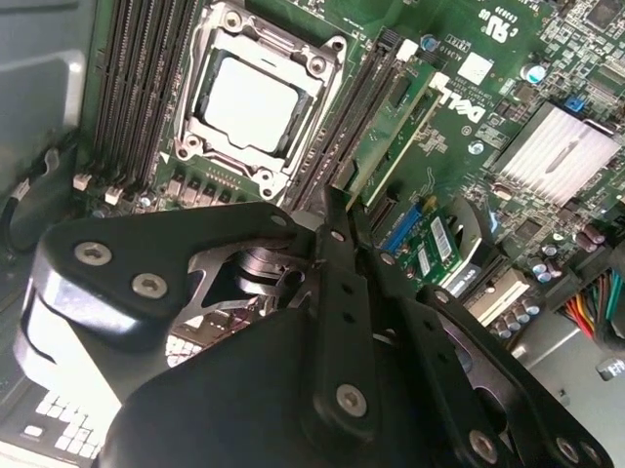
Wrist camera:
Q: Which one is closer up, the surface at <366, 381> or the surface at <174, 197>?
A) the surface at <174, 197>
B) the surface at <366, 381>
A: B
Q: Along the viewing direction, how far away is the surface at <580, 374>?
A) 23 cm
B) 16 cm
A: A
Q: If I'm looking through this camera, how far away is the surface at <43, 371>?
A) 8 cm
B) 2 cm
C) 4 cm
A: A
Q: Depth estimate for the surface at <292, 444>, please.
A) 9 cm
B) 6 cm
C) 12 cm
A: B
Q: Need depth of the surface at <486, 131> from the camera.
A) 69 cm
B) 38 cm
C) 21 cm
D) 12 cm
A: C
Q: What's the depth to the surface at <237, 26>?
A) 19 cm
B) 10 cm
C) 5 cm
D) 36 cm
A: A
